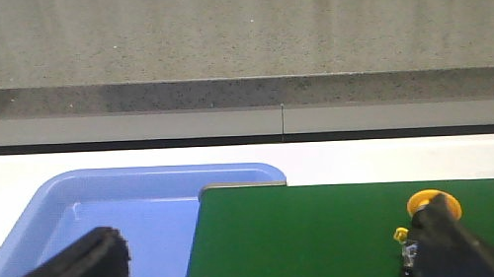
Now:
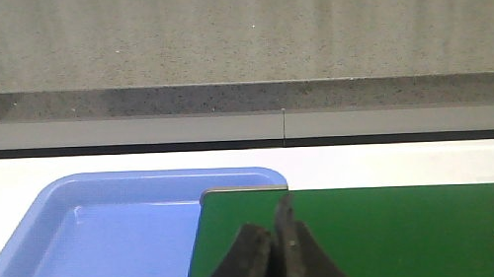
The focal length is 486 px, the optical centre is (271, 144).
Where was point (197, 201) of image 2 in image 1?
[195, 197]
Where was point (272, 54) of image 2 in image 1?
[270, 49]
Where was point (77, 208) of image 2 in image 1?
[76, 205]
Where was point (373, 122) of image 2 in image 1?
[373, 117]
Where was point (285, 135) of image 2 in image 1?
[283, 130]
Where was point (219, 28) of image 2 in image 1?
[218, 22]
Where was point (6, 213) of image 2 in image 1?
[4, 210]
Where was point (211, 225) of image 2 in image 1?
[210, 221]
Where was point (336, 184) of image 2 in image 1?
[335, 180]
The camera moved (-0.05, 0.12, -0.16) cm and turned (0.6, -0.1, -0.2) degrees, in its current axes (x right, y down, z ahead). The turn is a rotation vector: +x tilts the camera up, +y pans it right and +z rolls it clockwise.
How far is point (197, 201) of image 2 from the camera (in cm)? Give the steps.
In image 1: (195, 197)
Lens distortion: small
Corrected for the turn = (195, 197) rotated by (-0.6, 0.1, 0.2) degrees = (196, 202)
Shift in x = 196 - 197 = -1 px, too small to triangulate
Estimated depth: about 52.4 cm
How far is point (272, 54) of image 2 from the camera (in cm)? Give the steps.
In image 1: (270, 49)
Lens distortion: small
Corrected for the turn = (270, 49) rotated by (-0.6, 0.1, 0.2) degrees = (271, 54)
Shift in x = 271 - 272 = -1 px, too small to triangulate
Estimated depth: about 62.2 cm
